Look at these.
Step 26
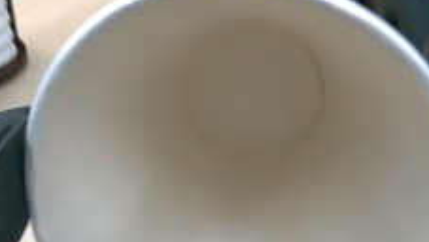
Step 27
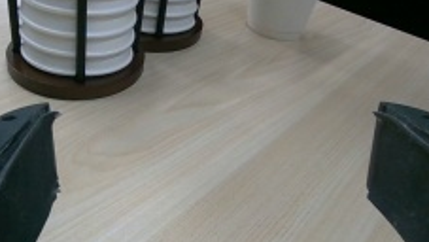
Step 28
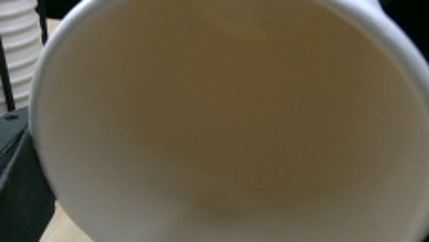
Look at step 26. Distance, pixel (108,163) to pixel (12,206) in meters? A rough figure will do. 0.02 meters
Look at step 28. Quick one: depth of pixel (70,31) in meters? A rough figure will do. 0.06 meters
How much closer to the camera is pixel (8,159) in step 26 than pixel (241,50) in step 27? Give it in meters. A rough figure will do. 0.33 meters
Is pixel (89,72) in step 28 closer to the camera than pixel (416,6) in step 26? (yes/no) yes
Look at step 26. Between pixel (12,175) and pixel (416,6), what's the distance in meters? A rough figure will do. 0.12 meters
